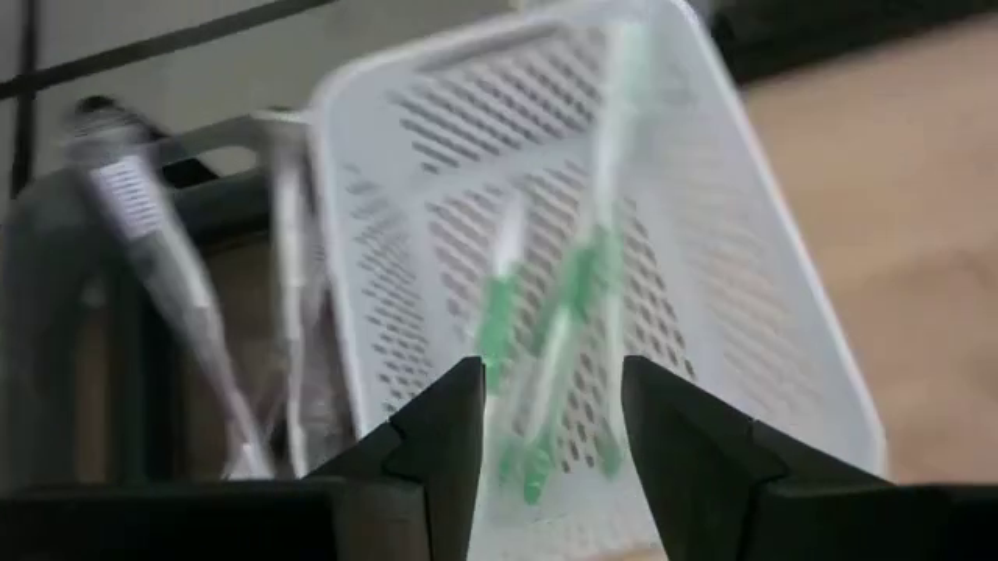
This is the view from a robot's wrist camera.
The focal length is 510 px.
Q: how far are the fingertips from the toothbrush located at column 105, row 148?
approx. 7.7 inches
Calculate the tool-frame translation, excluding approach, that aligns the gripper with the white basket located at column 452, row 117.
left: 1.3 inches, up: 1.9 inches
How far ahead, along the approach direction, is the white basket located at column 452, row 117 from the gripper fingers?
approx. 5.7 inches
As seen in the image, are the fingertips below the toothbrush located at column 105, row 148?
yes
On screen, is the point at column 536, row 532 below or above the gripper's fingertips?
below
